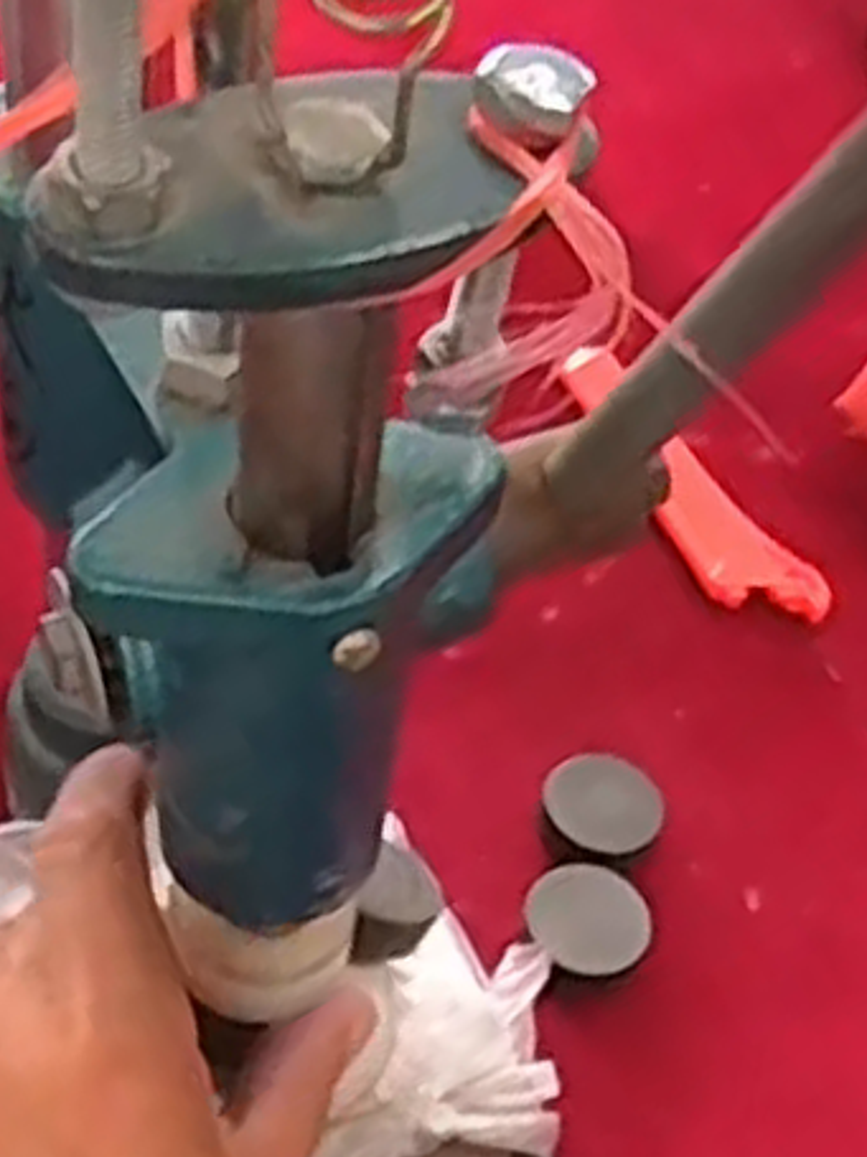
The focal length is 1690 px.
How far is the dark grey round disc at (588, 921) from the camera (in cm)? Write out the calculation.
Endpoints: (523, 922), (653, 922)
Actual span ≈ 3.4 cm
Span in pixels = 653 - 523 = 130 px
Depth = focal length * actual span / span in pixels = 1690 * 3.4 / 130 = 44.2 cm
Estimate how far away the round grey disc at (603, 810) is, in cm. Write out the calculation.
Endpoints: (540, 807), (665, 807)
Actual span ≈ 3.5 cm
Span in pixels = 665 - 540 = 125 px
Depth = focal length * actual span / span in pixels = 1690 * 3.5 / 125 = 47.3 cm
